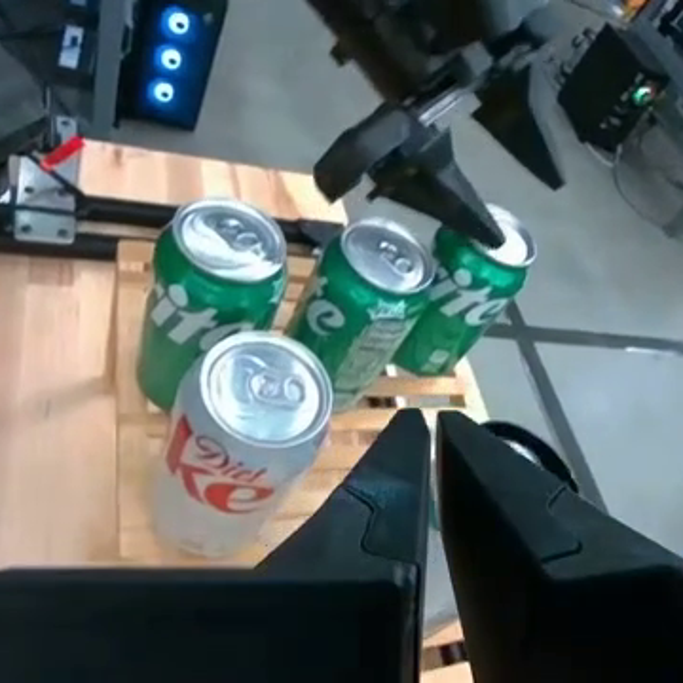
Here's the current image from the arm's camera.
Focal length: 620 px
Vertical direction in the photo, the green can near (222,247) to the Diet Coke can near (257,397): down.
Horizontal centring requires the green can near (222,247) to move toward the right.
